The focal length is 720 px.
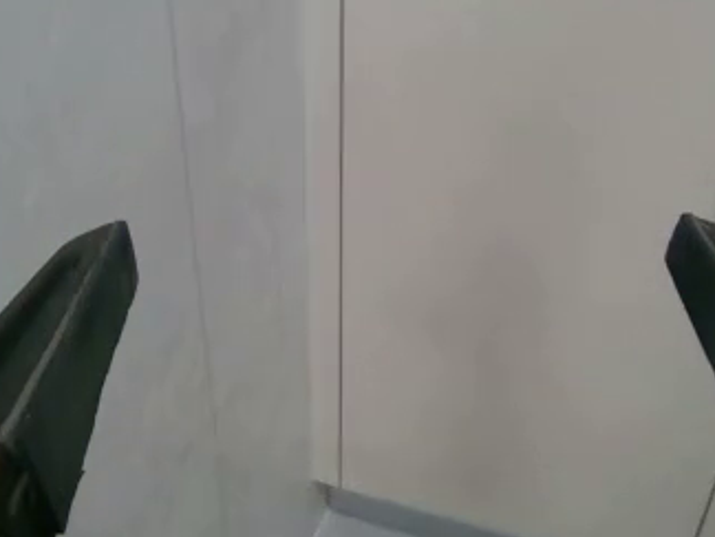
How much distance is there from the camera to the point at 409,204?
617 mm

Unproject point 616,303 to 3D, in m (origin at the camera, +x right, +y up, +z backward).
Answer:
(0.213, -0.029, -0.592)

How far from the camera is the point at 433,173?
1.960 feet

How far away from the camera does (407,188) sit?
2.008ft

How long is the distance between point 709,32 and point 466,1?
16.7 centimetres

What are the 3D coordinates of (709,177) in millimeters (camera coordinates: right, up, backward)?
(256, 66, -523)

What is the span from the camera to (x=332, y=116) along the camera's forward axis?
0.610m

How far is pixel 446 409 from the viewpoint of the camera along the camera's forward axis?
70.5 centimetres

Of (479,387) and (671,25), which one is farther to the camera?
(479,387)

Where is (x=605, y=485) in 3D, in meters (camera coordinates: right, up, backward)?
(0.236, -0.206, -0.681)

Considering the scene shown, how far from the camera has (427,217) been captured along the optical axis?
0.616 meters

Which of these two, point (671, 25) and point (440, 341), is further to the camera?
point (440, 341)

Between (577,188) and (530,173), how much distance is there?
0.123 feet

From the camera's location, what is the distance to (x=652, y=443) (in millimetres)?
641

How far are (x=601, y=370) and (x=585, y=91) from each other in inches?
9.54

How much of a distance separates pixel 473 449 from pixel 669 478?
0.597 ft

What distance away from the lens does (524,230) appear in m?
0.591

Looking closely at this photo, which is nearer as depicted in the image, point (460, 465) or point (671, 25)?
point (671, 25)

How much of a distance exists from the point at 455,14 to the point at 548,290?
0.773 ft

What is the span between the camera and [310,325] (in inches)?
28.90

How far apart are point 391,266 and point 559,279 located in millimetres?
149
